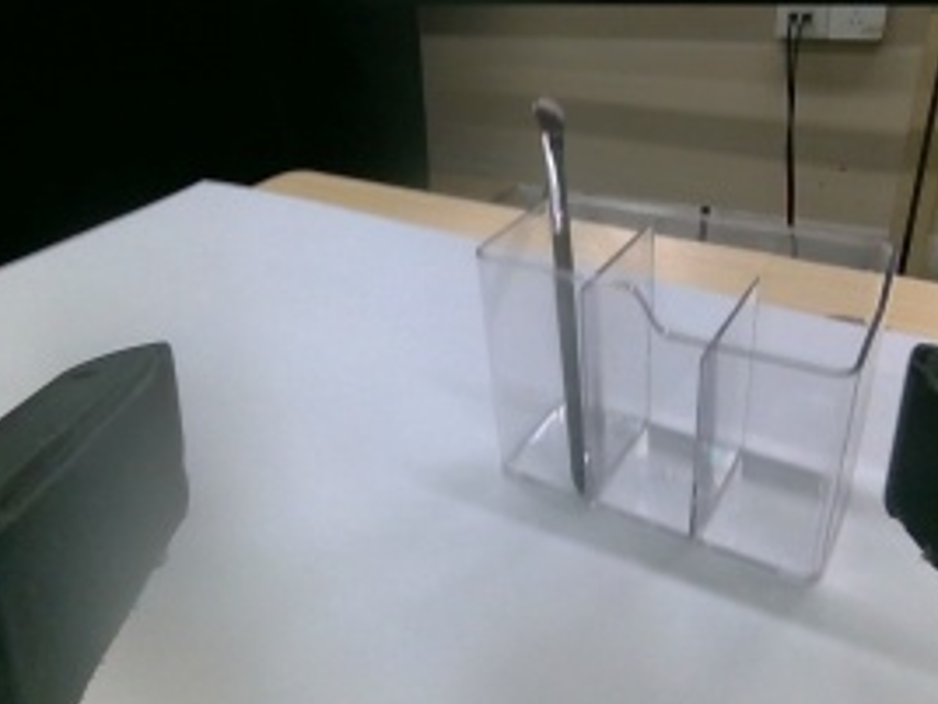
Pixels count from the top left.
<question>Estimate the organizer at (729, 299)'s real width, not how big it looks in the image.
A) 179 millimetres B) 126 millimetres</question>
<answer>B</answer>
